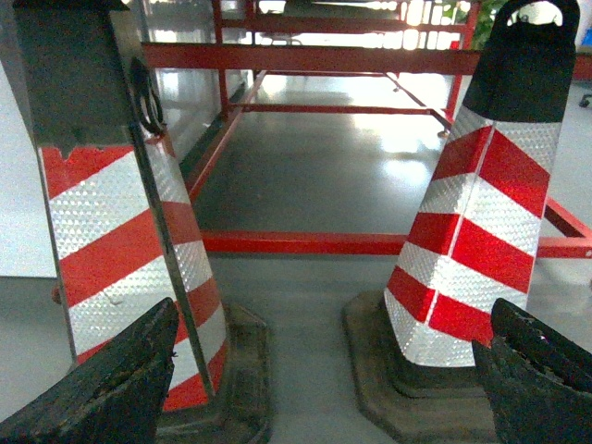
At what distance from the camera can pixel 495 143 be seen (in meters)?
0.483

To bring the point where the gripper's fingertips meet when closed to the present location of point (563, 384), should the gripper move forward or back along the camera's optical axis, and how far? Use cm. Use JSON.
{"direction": "back", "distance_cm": 2.7}

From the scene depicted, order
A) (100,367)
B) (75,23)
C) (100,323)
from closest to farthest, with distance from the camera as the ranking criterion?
(100,367) < (75,23) < (100,323)

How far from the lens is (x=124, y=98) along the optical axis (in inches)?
14.65

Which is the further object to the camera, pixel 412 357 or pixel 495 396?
pixel 412 357

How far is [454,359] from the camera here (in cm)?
62.1

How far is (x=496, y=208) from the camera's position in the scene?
518 millimetres

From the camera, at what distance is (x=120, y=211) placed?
0.413 m

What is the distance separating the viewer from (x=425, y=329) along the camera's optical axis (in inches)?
23.67

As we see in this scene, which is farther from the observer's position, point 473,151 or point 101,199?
point 473,151

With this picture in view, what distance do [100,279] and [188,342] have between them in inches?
5.54

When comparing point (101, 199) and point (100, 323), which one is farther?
point (100, 323)

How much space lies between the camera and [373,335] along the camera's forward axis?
2.544ft

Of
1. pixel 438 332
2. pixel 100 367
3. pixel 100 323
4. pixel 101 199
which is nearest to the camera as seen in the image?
pixel 100 367

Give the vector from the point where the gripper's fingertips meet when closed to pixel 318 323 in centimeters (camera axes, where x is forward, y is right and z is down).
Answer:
(73.7, 2.3, 18.4)

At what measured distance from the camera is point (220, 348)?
614 millimetres

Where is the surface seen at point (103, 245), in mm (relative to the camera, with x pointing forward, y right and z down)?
(427, -230, 17)

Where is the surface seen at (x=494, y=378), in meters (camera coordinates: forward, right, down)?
(0.095, 0.049, 0.038)

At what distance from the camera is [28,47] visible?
0.343 metres

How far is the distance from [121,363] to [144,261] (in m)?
0.395

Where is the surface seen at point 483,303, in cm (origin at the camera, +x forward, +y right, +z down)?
(58.2, 28.0, 11.4)

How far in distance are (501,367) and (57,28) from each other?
430mm

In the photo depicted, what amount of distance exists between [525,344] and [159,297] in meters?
0.447

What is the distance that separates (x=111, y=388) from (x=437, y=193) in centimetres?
58.7

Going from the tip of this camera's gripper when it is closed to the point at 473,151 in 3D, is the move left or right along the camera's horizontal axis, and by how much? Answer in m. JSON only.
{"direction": "right", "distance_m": 0.218}

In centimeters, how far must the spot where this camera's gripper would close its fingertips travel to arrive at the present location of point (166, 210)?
38.1
